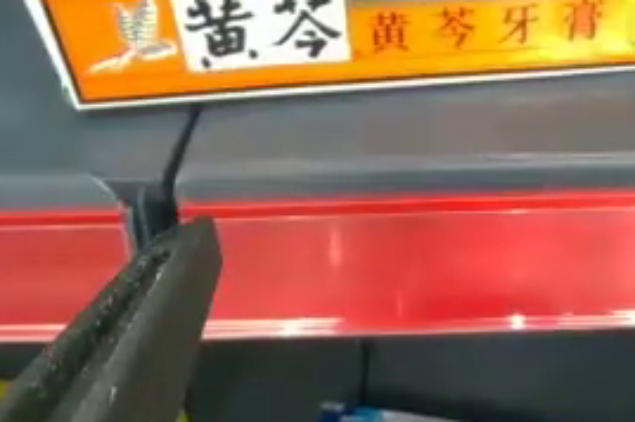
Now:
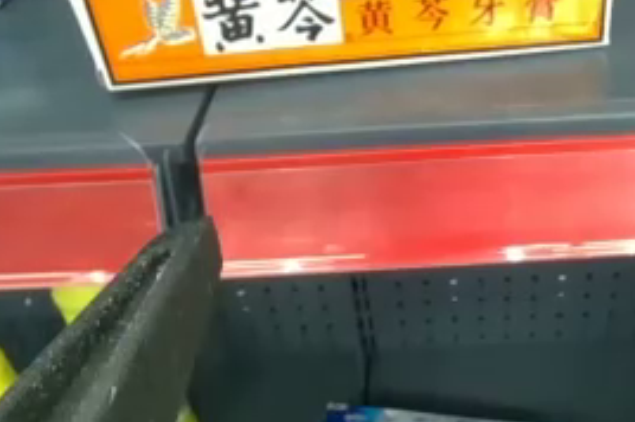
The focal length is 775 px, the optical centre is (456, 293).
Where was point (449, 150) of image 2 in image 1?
[471, 202]
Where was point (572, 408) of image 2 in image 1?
[579, 415]
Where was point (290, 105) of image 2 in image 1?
[286, 136]
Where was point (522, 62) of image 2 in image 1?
[559, 86]
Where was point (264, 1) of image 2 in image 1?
[258, 11]
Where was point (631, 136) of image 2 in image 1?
out of view
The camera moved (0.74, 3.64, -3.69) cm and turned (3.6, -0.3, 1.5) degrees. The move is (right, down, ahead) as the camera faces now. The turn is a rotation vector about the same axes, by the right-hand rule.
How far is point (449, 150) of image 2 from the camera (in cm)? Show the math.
Match in image 1: (471, 202)
Lens distortion: small
Corrected for the turn = (471, 202) rotated by (-3.6, 0.3, -1.5) degrees = (473, 251)
Parallax in y = 251 - 150 = 101 px
Pixels from centre = 251 - 293 = -42 px
Depth = (focal length * move down - pixels from centre * move ahead) / parallax = (775 * 3.64 - (-42) * (-3.69)) / 101 = (2821 - 154.98) / 101 = 2666.02 / 101 = 26.4 cm
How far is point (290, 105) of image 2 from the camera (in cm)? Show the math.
Match in image 1: (286, 136)
Lens distortion: small
Corrected for the turn = (286, 136) rotated by (-3.6, 0.3, -1.5) degrees = (289, 191)
Parallax in y = 191 - 105 = 86 px
Pixels from centre = 191 - 293 = -102 px
Depth = (focal length * move down - pixels from centre * move ahead) / parallax = (775 * 3.64 - (-102) * (-3.69)) / 86 = (2821 - 376.38) / 86 = 2444.62 / 86 = 28.4 cm
